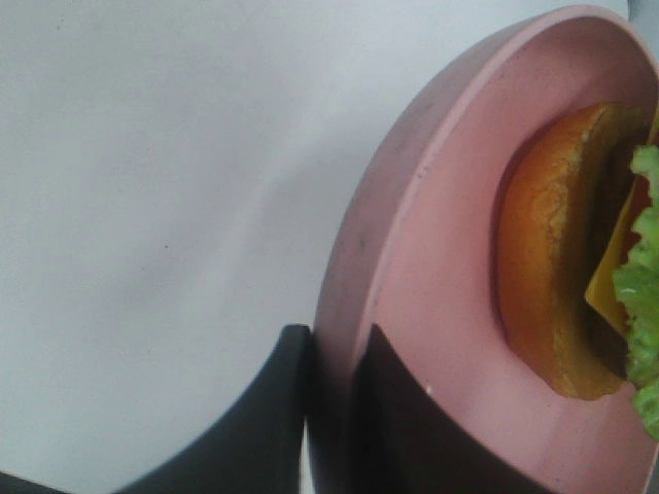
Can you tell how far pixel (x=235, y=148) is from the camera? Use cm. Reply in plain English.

Pixel (x=235, y=148) has a depth from the camera of 26 centimeters.

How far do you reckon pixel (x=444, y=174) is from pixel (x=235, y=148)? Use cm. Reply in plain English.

The vector from pixel (x=444, y=174) to pixel (x=235, y=148) has a length of 15 centimeters.

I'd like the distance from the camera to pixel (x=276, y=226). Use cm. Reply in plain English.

Relative to the camera, pixel (x=276, y=226) sits at a depth of 28 centimeters.

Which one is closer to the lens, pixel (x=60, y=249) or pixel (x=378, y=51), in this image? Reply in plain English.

Pixel (x=60, y=249) and pixel (x=378, y=51) differ in depth, and the closer of them is pixel (x=60, y=249).

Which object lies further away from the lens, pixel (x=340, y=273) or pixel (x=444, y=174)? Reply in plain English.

Comparing how far pixel (x=340, y=273) and pixel (x=444, y=174) are from the camera, the farther is pixel (x=444, y=174).

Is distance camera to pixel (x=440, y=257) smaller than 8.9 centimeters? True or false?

false

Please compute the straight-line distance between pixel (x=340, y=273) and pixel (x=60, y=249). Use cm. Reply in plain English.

In the real scene, pixel (x=340, y=273) and pixel (x=60, y=249) are separated by 16 centimeters, point to point.

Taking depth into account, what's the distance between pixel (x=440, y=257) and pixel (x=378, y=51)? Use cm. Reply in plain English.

The Euclidean distance from pixel (x=440, y=257) to pixel (x=378, y=51) measures 21 centimeters.

